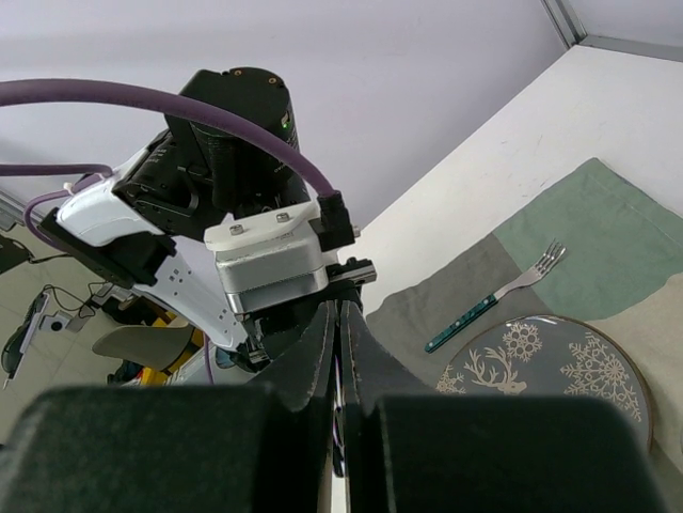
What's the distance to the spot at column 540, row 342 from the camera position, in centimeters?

43.9

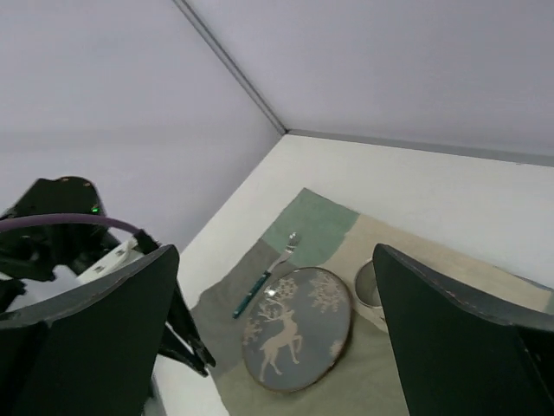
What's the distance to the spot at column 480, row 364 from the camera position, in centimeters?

7.1

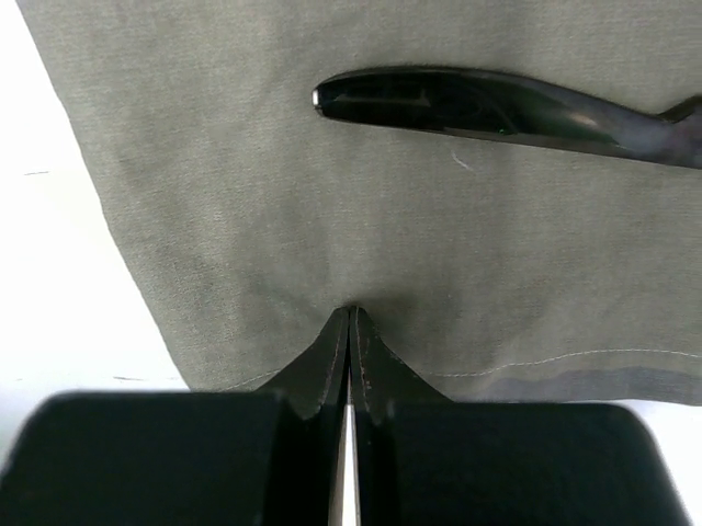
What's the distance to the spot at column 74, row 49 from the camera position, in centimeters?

11.0

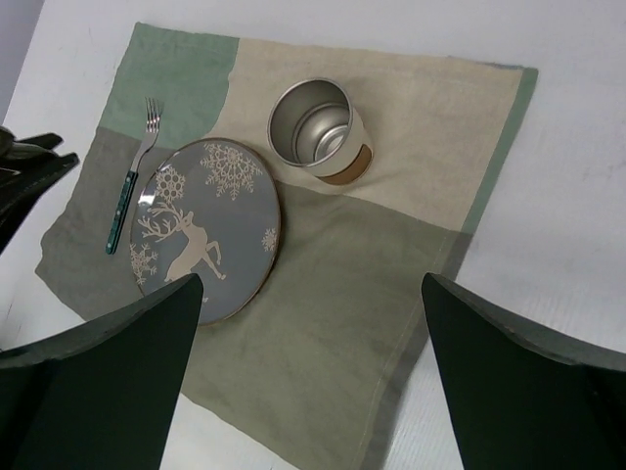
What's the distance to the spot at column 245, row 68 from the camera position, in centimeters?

44.5

